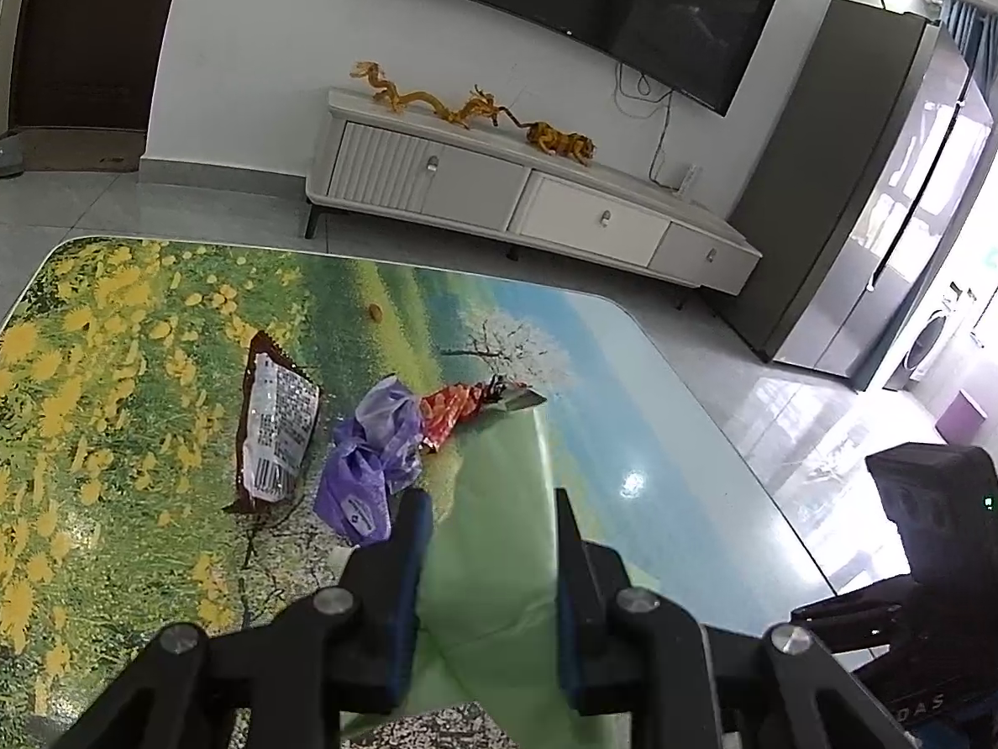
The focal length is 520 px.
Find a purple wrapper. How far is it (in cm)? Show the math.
Position in the image: (374, 456)
Opposite edges: (337, 532), (407, 389)
Apparent span = sqrt((407 - 337)^2 + (532 - 389)^2) = 159 px
True span: about 7.9 cm
Depth = focal length * true span / apparent span = 520 * 7.9 / 159 = 25.8 cm
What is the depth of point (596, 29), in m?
1.477
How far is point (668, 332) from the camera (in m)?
1.890
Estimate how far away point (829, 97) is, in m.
1.663
